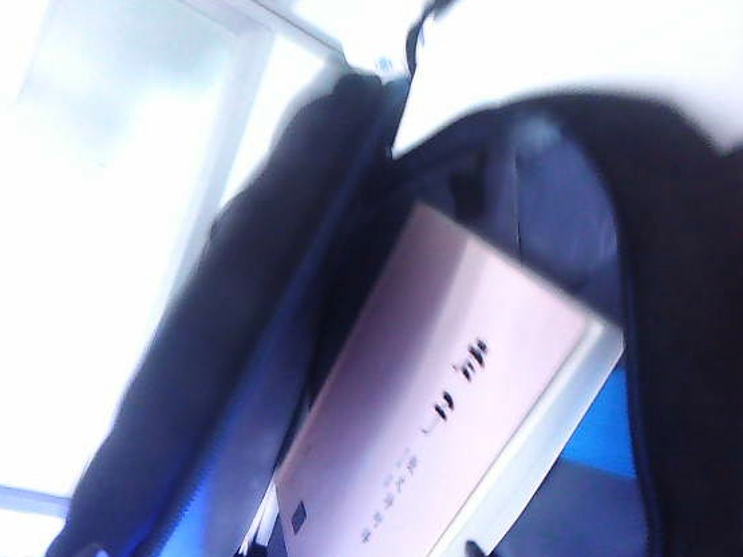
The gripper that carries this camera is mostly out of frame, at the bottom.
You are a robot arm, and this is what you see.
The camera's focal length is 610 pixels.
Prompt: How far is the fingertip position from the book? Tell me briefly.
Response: Around 18.2 cm to the book.

